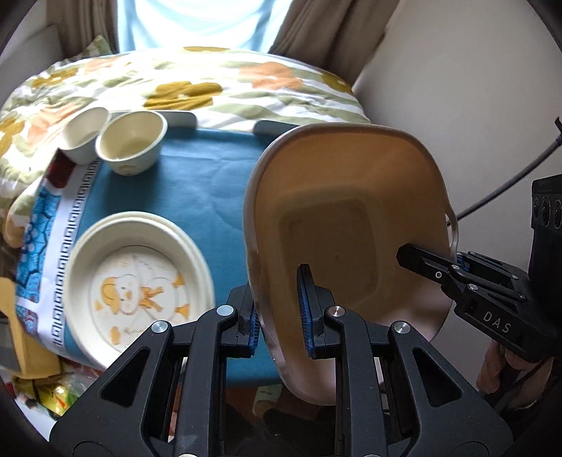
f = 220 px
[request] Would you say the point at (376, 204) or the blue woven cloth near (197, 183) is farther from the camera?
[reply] the blue woven cloth near (197, 183)
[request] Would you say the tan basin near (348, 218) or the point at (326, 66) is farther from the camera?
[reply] the point at (326, 66)
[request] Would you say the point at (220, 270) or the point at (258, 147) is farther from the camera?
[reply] the point at (258, 147)
